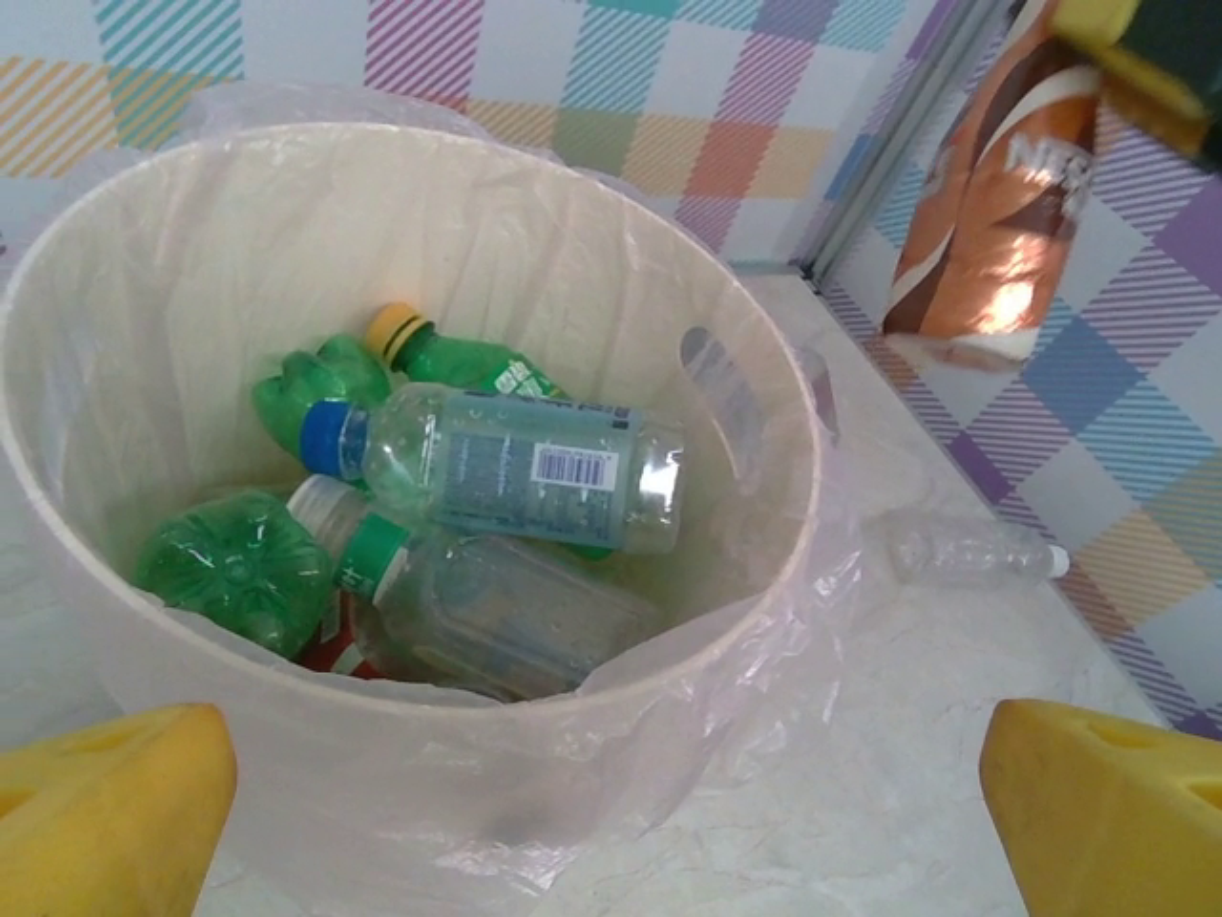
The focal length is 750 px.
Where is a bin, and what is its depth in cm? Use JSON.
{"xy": [235, 249], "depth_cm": 30.7}
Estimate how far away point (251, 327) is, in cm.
34.1
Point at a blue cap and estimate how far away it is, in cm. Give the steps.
Location: (329, 447)
Endpoints: (329, 473), (335, 401)
Size in the image = sqrt((335 - 329)**2 + (473 - 401)**2) = 72 px
Real size ~ 3.1 cm
Depth = focal length * real size / size in the image = 750 * 3.1 / 72 = 32.3 cm
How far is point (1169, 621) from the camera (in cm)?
70.5
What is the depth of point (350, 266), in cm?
35.3
